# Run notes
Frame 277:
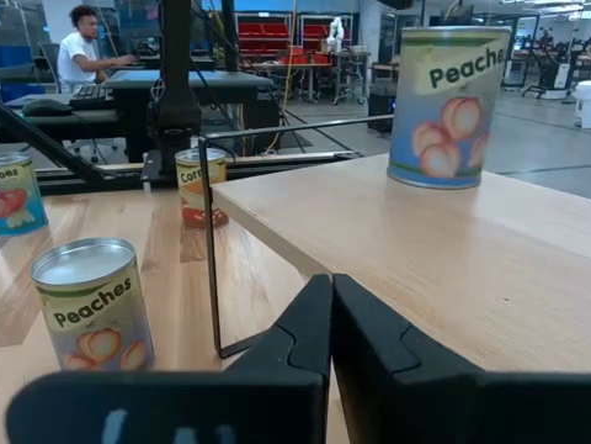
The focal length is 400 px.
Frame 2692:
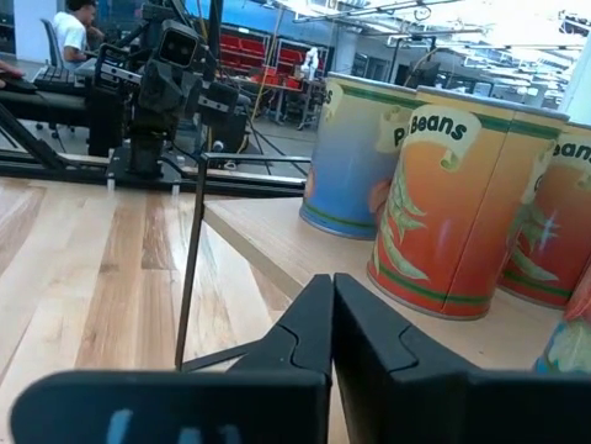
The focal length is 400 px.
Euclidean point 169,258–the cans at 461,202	39.2 cm
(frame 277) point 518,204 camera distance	23.9 cm
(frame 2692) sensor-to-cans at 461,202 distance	17.0 cm
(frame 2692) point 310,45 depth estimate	444.7 cm
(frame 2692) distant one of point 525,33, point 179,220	point 525,33
